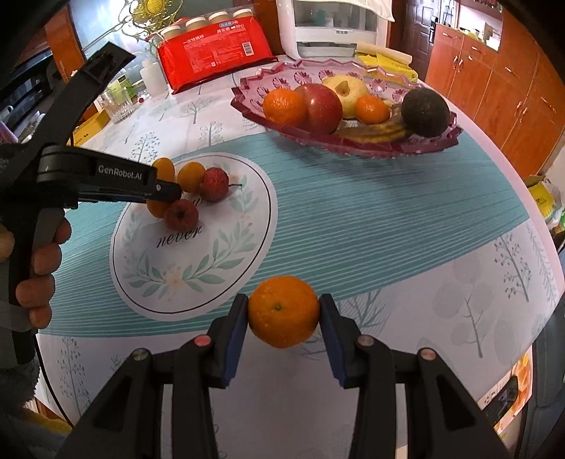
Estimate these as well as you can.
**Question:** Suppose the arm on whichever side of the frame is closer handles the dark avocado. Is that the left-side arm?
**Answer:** no

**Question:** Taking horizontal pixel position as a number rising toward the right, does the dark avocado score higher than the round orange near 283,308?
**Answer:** yes

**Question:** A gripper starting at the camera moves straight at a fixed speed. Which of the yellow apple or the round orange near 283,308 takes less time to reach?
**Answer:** the round orange

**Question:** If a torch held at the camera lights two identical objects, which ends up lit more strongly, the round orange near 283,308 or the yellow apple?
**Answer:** the round orange

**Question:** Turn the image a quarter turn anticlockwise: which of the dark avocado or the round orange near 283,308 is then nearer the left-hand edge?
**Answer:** the dark avocado

